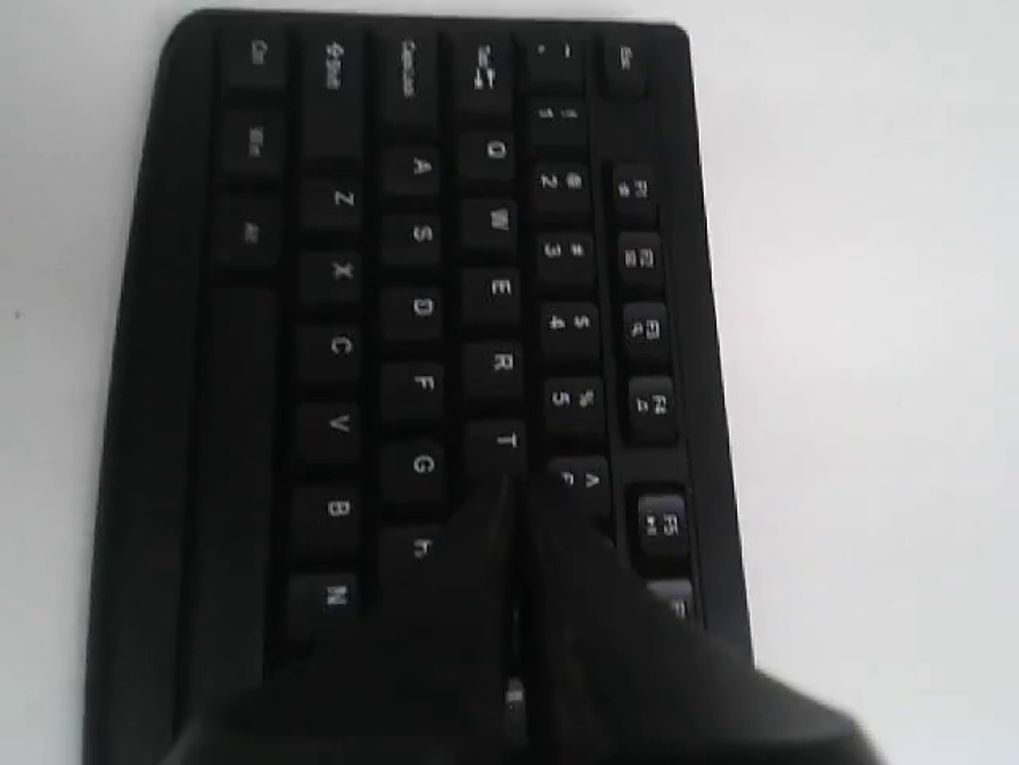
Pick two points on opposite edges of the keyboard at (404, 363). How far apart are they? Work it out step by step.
Physical span ≈ 14.6 cm
Edge pixels: (110, 394), (715, 332)
Span in pixels = √((715 − 110)² + (394 − 332)²) = 608 px
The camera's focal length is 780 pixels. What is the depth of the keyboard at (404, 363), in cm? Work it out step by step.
Depth = focal length × physical span ÷ span in pixels = 780 × 14.6 ÷ 608 = 18.7 cm
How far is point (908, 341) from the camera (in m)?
0.226
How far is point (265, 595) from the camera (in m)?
0.169
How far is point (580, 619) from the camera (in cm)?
7.4
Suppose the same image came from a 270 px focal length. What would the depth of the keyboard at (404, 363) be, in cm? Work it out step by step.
Depth = focal length × physical span ÷ span in pixels = 270 × 14.6 ÷ 608 = 6.5 cm
